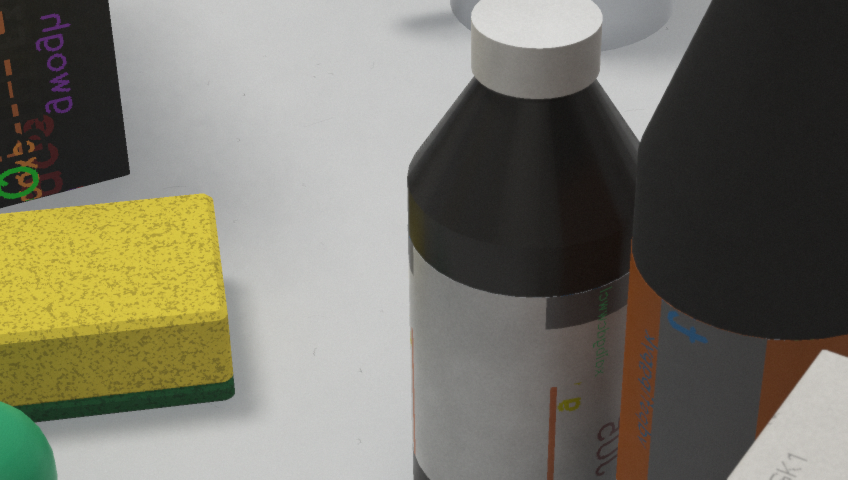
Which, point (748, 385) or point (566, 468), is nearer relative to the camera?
point (748, 385)

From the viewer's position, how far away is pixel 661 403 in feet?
1.256

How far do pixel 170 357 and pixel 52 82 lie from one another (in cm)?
12.6

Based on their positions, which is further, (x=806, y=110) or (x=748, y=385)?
(x=748, y=385)

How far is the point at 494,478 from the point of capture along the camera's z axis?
45.5 centimetres

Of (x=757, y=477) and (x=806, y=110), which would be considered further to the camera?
(x=806, y=110)

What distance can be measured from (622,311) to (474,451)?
2.11 inches

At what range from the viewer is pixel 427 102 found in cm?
65.9

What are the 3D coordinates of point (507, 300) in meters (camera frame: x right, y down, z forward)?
(0.020, 0.014, 0.422)

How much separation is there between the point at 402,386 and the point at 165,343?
71mm

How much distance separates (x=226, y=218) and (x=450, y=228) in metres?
0.194

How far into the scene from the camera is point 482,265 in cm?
41.9

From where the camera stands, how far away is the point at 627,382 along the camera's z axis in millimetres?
397

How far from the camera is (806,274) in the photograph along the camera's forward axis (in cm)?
34.8

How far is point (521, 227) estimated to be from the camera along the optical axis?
412 mm

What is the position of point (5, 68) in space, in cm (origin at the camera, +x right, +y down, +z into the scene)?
(-13.4, -5.5, 57.9)

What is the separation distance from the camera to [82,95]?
1.956 feet
